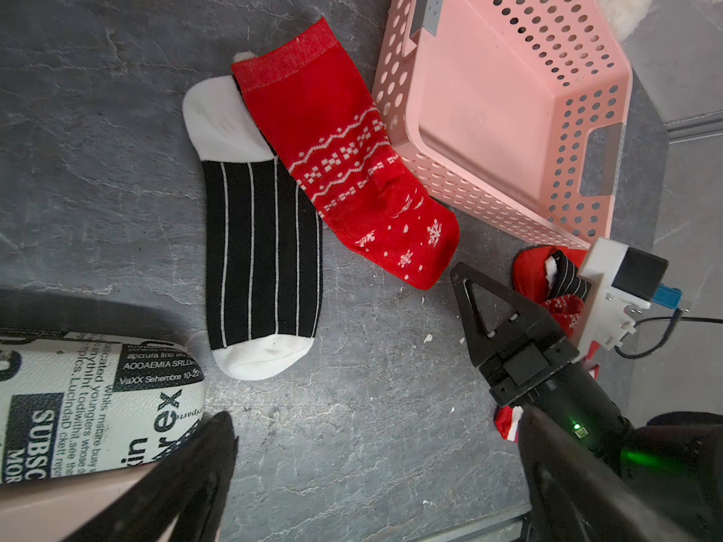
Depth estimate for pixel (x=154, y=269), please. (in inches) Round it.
7in
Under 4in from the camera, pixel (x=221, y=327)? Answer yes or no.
No
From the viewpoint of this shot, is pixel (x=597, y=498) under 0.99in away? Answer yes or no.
No
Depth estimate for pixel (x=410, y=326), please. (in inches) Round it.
12in
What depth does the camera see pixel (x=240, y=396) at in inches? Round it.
9in
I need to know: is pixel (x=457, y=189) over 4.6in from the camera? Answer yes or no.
Yes
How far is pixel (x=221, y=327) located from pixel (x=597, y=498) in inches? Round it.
8in
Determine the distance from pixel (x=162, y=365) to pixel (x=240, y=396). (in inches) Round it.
3in
